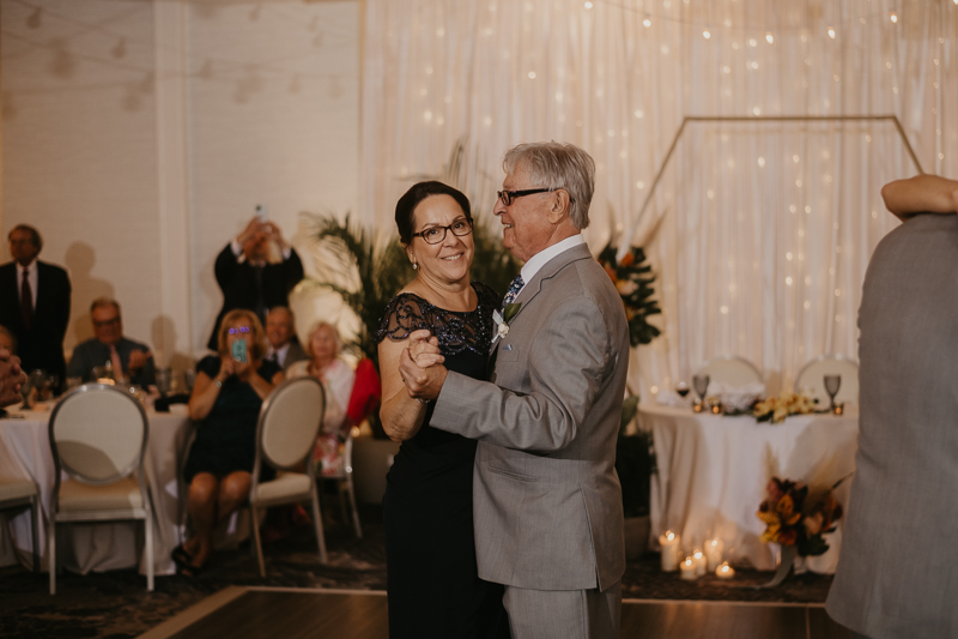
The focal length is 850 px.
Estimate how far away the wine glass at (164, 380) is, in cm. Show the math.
Endpoints: (164, 367), (164, 396)
Physical size ≈ 16.4 cm
Size in pixels = 396 - 367 = 29 px
Depth = focal length * physical size / size in pixels = 850 * 16.4 / 29 = 480.7 cm
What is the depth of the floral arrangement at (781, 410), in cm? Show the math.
Endpoints: (753, 415), (815, 400)
Physical size ≈ 32.8 cm
Size in pixels = sqrt((815 - 753)^2 + (415 - 400)^2) = 64 px
Depth = focal length * physical size / size in pixels = 850 * 32.8 / 64 = 435.6 cm
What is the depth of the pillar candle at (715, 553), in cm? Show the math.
Endpoints: (711, 539), (713, 571)
Physical size ≈ 17.0 cm
Size in pixels = sqrt((713 - 711)^2 + (571 - 539)^2) = 32 px
Depth = focal length * physical size / size in pixels = 850 * 17.0 / 32 = 451.6 cm
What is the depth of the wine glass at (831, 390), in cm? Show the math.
Endpoints: (832, 374), (832, 412)
Physical size ≈ 20.0 cm
Size in pixels = 412 - 374 = 38 px
Depth = focal length * physical size / size in pixels = 850 * 20.0 / 38 = 447.4 cm
